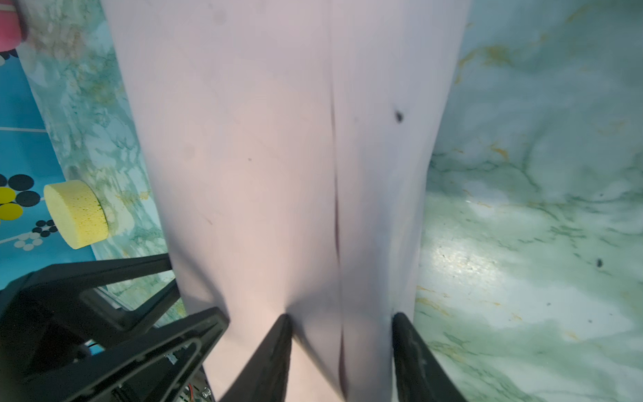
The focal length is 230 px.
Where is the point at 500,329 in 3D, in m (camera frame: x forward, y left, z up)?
(0.136, -0.109, -0.073)

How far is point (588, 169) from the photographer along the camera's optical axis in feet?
0.320

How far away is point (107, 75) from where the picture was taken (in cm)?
26.2

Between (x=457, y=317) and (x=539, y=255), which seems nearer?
(x=539, y=255)

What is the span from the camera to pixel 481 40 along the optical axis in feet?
0.337

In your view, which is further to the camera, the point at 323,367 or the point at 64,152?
the point at 64,152

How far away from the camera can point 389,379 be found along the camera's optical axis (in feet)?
0.290

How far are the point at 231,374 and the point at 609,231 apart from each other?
0.216 m

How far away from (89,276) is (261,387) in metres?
0.128

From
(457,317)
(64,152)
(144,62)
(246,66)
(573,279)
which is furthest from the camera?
(64,152)

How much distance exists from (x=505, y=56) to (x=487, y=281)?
112mm

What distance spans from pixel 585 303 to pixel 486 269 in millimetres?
45

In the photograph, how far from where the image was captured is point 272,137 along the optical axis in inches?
2.63

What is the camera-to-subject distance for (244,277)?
0.352ft

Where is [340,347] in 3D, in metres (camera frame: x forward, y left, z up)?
(0.089, -0.008, -0.052)

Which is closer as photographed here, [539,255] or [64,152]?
[539,255]

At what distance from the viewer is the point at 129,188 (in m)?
0.316

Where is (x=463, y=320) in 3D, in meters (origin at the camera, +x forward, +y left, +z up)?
(0.145, -0.092, -0.072)

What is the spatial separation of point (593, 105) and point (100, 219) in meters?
0.549

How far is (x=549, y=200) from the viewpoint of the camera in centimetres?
10.8

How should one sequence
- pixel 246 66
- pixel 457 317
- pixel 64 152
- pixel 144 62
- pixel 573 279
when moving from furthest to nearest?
pixel 64 152, pixel 457 317, pixel 573 279, pixel 144 62, pixel 246 66

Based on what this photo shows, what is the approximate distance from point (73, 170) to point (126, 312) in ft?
1.254

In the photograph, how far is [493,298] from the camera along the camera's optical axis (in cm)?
13.3
